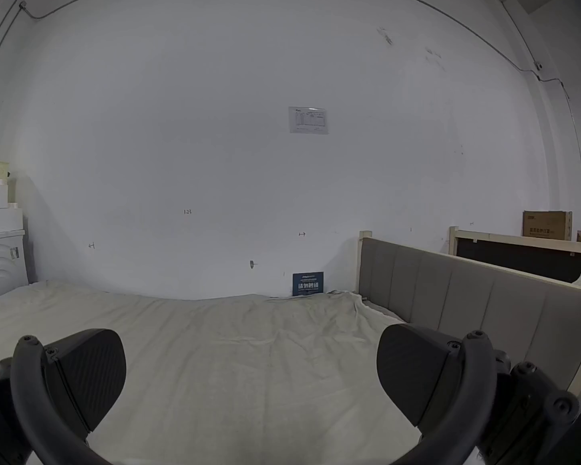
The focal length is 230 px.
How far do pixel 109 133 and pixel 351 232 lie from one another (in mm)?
1558

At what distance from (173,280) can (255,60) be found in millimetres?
1383

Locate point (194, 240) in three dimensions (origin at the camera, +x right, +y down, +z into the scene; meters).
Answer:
(-0.503, 0.049, 1.128)

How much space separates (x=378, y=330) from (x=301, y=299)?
1.528ft

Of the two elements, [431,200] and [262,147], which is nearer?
[262,147]

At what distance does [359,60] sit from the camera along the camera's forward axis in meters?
1.22

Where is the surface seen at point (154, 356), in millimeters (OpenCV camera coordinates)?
(-408, 402, 560)

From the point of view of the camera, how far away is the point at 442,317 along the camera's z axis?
582 mm

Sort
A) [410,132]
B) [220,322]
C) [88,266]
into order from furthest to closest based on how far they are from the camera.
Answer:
[410,132] > [88,266] > [220,322]

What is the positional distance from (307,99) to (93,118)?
135.1cm

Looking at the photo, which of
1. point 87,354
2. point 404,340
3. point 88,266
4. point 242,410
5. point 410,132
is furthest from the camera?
point 410,132

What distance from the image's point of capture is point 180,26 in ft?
3.15

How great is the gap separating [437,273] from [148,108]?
5.157 ft

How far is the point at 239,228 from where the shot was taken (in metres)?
1.17

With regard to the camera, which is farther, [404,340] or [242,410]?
[242,410]

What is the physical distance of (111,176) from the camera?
0.99m

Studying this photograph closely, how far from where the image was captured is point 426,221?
140.2 centimetres

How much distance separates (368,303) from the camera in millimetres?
992

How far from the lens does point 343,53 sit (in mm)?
1191

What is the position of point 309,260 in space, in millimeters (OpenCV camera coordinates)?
(108, 155, 1259)

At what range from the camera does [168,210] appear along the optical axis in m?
1.09

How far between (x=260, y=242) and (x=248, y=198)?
0.24 m
